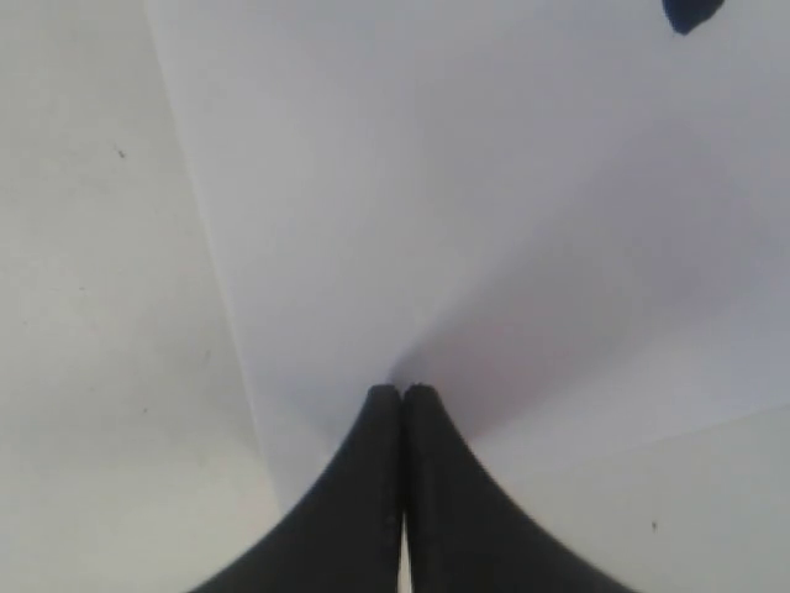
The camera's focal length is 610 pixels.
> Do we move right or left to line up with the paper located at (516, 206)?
right
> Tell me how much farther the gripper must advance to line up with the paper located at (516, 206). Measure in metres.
0.020 m
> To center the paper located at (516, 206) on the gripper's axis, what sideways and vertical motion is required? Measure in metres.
right by 0.024 m / up by 0.040 m
